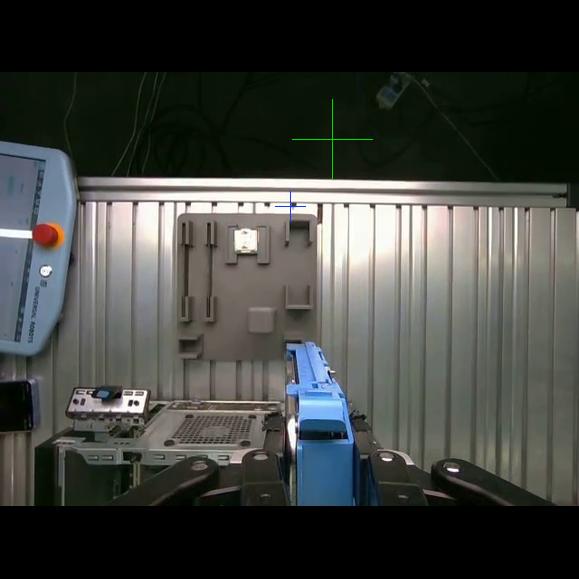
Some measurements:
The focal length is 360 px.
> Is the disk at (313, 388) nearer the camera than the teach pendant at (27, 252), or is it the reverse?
the disk
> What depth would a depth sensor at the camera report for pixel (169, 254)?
53.9 cm
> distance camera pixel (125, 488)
51.5 cm
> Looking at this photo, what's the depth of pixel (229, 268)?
53.0 cm
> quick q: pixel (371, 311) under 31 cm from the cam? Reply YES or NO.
NO
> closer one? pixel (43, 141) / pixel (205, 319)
pixel (205, 319)
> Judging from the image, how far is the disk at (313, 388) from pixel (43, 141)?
168.4 cm
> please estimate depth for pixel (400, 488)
9.2 cm
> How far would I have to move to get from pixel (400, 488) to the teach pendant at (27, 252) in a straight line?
58.2 cm
